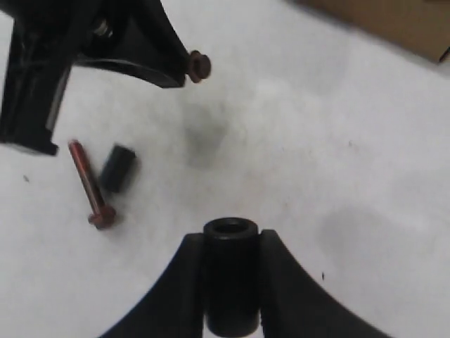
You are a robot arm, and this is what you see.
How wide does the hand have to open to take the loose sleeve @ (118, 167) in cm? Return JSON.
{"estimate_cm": 1.8}
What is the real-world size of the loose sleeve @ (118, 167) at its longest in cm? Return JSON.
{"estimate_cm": 3.4}
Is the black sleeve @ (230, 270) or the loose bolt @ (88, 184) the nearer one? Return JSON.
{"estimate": "black sleeve"}
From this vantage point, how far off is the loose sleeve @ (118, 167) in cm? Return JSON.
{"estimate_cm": 23.2}
